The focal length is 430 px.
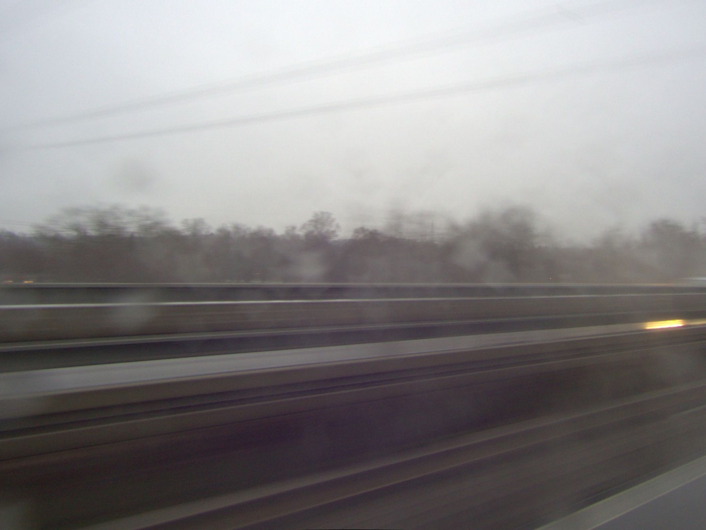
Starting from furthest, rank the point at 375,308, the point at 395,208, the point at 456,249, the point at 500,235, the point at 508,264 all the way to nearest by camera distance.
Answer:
1. the point at 508,264
2. the point at 500,235
3. the point at 456,249
4. the point at 395,208
5. the point at 375,308

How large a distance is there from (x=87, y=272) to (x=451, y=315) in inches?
121

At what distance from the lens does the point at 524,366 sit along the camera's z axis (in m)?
4.15

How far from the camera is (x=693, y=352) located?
689 centimetres

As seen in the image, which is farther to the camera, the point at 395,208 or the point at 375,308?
the point at 395,208

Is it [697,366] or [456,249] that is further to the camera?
[456,249]

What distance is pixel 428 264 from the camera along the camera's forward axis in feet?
85.1

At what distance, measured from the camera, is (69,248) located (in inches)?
139

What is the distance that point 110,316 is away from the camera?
2518 mm

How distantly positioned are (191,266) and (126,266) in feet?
1.71

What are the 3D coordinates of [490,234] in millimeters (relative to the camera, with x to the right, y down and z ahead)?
(9818, -2097, 30853)

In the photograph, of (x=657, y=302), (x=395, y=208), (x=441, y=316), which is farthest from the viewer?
(x=395, y=208)

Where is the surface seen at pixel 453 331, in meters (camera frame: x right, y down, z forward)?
(1.33, 0.83, 5.69)

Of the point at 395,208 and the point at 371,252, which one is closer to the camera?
the point at 395,208

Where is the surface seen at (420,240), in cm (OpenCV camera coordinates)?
(409, -139, 2619)

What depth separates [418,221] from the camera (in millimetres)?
27410

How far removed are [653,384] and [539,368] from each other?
84.0 inches

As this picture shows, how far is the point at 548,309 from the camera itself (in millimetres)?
4564

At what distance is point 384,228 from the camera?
27531 millimetres

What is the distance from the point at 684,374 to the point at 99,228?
7.06m

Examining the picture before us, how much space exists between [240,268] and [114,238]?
113 centimetres

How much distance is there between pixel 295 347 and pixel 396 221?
2339 cm

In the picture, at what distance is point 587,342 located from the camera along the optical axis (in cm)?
466
